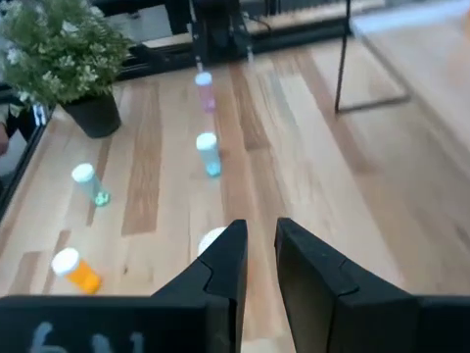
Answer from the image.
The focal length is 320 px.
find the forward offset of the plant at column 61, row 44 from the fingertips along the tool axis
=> Estimated 0.357 m.
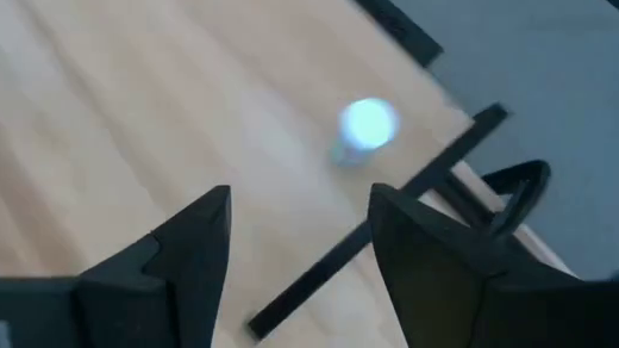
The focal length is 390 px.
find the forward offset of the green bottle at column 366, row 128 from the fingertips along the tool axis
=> Estimated 0.092 m.
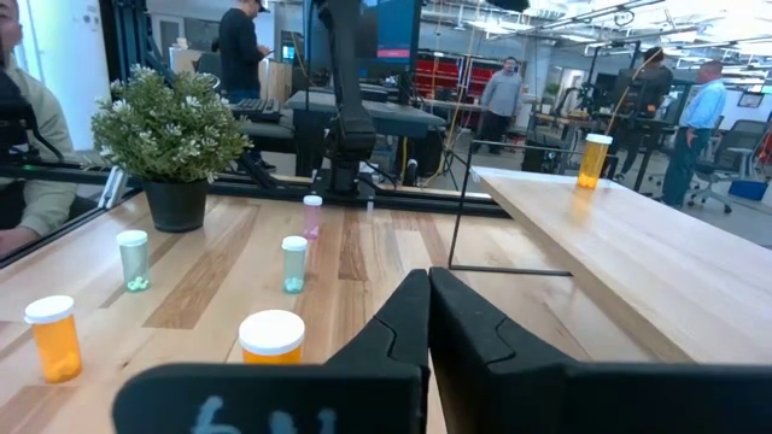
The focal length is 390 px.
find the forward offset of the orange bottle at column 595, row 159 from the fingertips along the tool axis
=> Estimated 0.355 m.
